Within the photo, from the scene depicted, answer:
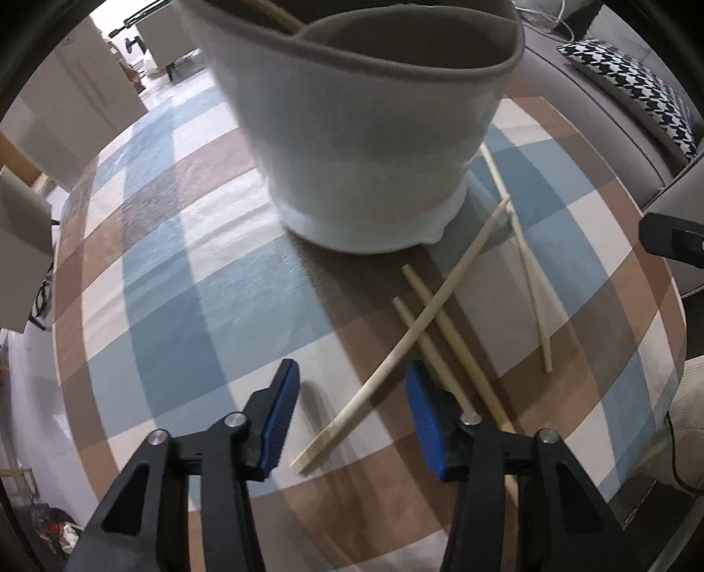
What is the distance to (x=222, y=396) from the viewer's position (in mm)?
106

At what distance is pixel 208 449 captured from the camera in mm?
58

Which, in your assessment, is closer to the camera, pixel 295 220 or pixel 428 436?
pixel 428 436

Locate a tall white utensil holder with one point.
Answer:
[364,130]

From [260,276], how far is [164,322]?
0.060m

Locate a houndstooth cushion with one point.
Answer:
(636,90)

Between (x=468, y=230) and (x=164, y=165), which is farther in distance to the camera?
(x=164, y=165)

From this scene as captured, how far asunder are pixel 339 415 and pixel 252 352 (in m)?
0.046

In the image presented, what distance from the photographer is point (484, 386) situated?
0.102 meters

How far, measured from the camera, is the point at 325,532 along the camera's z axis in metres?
0.084

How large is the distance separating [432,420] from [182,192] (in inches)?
7.22

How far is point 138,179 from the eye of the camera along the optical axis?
15.6 centimetres

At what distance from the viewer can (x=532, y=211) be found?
0.129 meters

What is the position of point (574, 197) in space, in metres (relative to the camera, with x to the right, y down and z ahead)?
(0.151, -0.063, 0.133)

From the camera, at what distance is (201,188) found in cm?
14.4

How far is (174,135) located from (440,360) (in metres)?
0.254

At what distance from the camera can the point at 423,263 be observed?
12.2 centimetres

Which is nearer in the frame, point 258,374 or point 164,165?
point 258,374

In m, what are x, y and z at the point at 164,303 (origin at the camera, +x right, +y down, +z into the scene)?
(-0.100, 0.008, 0.121)
